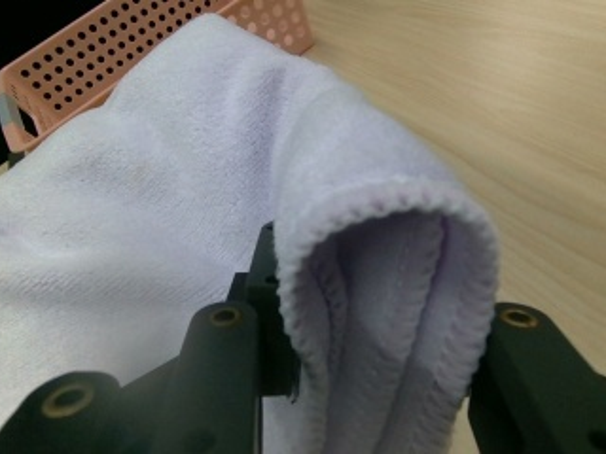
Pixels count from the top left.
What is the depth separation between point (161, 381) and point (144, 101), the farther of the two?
0.103 m
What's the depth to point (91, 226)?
0.154 m
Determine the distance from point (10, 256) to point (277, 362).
0.102 m
